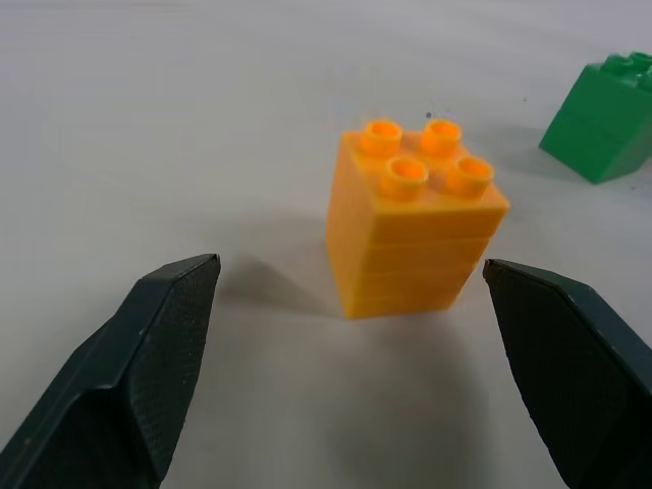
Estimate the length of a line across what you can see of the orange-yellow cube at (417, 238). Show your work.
True span ≈ 4.9 cm
Edge pixels: (417, 131), (417, 311)
Span in pixels = 311 - 131 = 180 px
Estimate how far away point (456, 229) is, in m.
0.093
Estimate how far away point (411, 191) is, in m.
0.087
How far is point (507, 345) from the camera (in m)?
0.089
